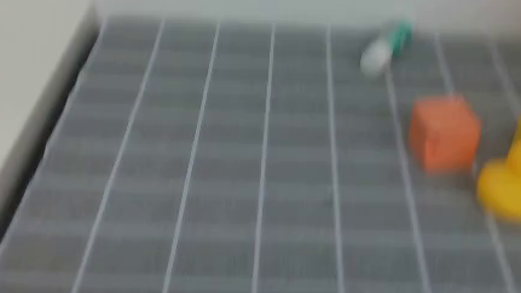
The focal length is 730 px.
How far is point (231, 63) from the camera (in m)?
0.61
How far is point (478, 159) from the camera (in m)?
0.52
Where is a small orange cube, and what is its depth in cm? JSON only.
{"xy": [444, 133], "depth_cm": 49.1}
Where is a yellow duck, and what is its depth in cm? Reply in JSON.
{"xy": [516, 183], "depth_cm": 46.7}
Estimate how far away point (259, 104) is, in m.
0.57
